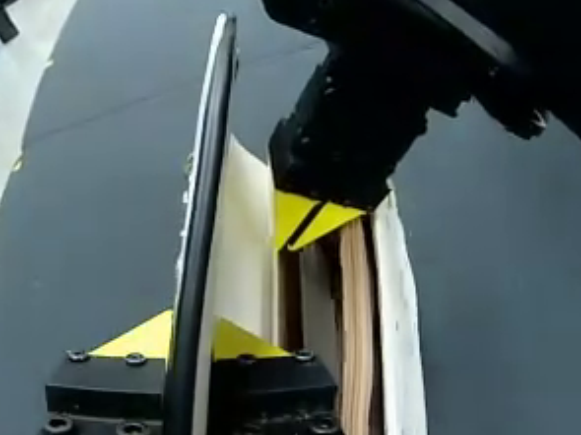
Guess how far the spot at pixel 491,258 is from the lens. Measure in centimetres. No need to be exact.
30 cm.
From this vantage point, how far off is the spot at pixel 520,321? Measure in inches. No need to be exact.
11 in.
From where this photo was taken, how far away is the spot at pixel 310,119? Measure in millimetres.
140 mm.
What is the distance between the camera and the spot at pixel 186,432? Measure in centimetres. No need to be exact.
7 cm.
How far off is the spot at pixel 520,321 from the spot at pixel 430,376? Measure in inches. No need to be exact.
3 in.
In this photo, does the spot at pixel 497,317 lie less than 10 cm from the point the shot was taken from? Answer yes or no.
No.
